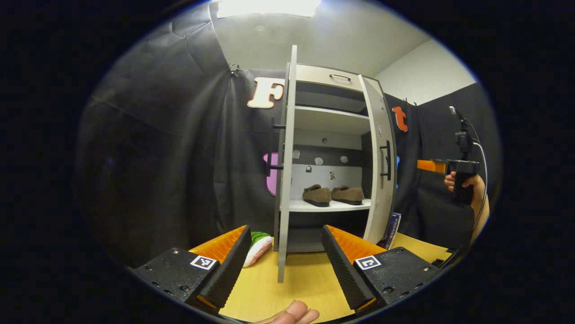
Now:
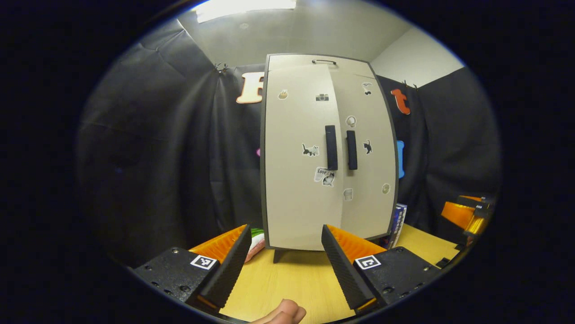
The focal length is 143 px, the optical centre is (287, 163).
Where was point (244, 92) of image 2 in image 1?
[255, 96]
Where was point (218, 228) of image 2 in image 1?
[218, 230]
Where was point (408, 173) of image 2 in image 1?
[401, 186]
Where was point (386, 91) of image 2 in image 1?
[390, 107]
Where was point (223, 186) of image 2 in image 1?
[225, 188]
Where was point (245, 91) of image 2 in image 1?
[256, 95]
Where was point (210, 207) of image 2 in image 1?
[211, 208]
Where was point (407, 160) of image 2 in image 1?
[401, 174]
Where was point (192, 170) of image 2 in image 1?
[199, 169]
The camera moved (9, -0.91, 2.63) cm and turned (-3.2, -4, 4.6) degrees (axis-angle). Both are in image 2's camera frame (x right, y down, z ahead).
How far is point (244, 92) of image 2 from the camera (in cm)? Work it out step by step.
In image 1: (255, 96)
Lens distortion: too large to triangulate
Depth by eye ~ 82.8 cm
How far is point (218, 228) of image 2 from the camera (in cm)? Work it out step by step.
In image 1: (218, 230)
Lens distortion: too large to triangulate
Depth by eye ~ 74.3 cm
